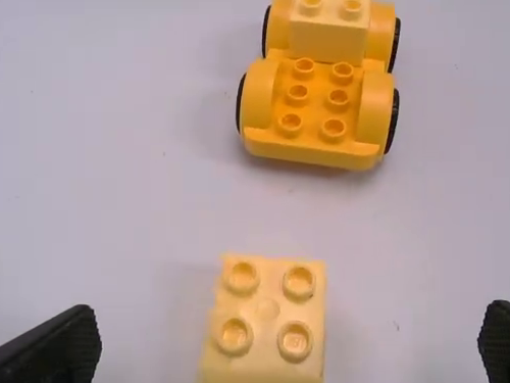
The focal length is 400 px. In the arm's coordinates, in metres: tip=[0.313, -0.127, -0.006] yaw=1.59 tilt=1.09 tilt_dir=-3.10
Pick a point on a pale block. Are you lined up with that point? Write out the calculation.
Pale block: pixel (266, 341)
Spot straight below the gripper: (292, 334)
Error right in the image ≈ -0.007 m
Error up in the image ≈ -0.002 m
Image right, in the arm's axes = (cos(yaw), sin(yaw)) = (cos(1.59), sin(1.59)) = (-0.019, 1.000)
Image up, in the arm's axes = (-sin(yaw), cos(yaw)) = (-1.000, -0.019)
Move = error right × image right + error up × image up = -0.007 × (-0.019, 1.000) + (-0.002) × (-1.000, -0.019) = (0.002, -0.007) m
Goal = tip + move = (0.313, -0.127) + (0.002, -0.007) = (0.315, -0.134) m
Length of the move = √(0.002² + (-0.007)²) = 0.007 m
Lined up (within 0.02 m)? 0.007 < 0.02, so yes
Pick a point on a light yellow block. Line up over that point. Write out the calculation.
Light yellow block: pixel (332, 19)
Spot straight below the gripper: (292, 334)
Error right in the image ≈ 0.017 m
Error up in the image ≈ 0.116 m
Image right, in the arm's axes = (cos(yaw), sin(yaw)) = (cos(1.59), sin(1.59)) = (-0.019, 1.000)
Image up, in the arm's axes = (-sin(yaw), cos(yaw)) = (-1.000, -0.019)
Move = error right × image right + error up × image up = 0.017 × (-0.019, 1.000) + 0.116 × (-1.000, -0.019) = (-0.116, 0.015) m
Goal = tip + move = (0.313, -0.127) + (-0.116, 0.015) = (0.197, -0.112) m
Length of the move = √((-0.116)² + 0.015²) = 0.117 m
Already lined up (within 0.02 m)? 0.117 ≥ 0.02, so no
